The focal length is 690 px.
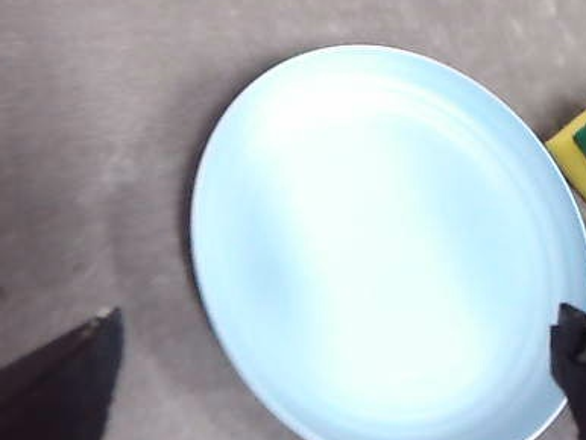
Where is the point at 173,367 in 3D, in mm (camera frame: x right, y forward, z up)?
(-47, 282, -59)

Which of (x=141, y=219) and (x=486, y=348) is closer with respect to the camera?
(x=141, y=219)

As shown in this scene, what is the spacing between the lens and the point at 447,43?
0.40 metres

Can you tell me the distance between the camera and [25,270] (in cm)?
27.7

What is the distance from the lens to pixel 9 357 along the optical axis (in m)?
0.27

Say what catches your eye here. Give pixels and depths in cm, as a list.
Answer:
- plate [389, 252]: 32.6 cm

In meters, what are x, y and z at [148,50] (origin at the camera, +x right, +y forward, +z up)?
(-0.069, 0.330, 0.081)

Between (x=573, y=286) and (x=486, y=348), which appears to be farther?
(x=573, y=286)

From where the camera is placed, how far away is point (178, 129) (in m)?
0.32

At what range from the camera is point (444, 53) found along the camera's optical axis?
0.39 metres

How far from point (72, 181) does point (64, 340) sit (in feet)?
0.62

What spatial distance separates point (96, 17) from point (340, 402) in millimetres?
208

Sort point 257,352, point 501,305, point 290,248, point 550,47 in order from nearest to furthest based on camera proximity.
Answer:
1. point 257,352
2. point 290,248
3. point 501,305
4. point 550,47

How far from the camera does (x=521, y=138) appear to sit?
36.0 centimetres

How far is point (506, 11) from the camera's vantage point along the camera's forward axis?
0.42m

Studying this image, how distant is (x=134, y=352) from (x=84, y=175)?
78 mm

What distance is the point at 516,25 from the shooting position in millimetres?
419

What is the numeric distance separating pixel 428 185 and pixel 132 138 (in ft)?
0.48
